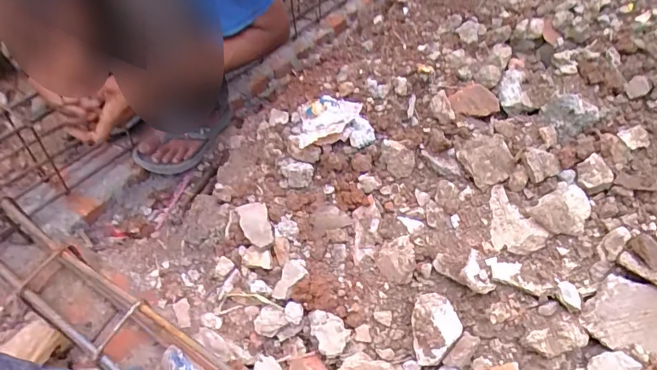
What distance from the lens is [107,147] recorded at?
930mm

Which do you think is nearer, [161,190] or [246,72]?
[161,190]

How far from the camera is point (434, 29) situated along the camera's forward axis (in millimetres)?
809

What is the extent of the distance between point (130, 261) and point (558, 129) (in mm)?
783

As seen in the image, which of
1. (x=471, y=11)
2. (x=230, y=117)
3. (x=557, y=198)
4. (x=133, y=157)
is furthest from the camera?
(x=230, y=117)

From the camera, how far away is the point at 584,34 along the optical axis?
0.715 m

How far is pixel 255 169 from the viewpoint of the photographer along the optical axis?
79.7 cm

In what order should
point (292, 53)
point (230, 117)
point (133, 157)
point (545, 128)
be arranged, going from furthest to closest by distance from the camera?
point (292, 53)
point (230, 117)
point (133, 157)
point (545, 128)

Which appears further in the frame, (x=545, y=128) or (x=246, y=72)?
(x=246, y=72)

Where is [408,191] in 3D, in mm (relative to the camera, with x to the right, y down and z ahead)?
(141, 11, 764)

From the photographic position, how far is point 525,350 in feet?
2.065

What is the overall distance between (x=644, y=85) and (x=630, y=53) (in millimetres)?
55

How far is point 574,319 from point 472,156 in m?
0.283

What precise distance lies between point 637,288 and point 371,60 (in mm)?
547

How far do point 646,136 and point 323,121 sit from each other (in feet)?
1.646

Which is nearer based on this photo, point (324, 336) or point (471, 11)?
point (324, 336)

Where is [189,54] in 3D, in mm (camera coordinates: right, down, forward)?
(-283, -267, 883)

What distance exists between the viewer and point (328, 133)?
2.426ft

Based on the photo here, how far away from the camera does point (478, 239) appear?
2.248 ft

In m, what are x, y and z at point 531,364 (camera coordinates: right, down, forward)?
(0.291, 0.257, 0.620)

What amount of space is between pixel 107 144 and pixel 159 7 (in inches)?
12.21

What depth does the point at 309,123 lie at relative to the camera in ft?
2.529

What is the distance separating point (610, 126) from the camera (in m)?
0.678
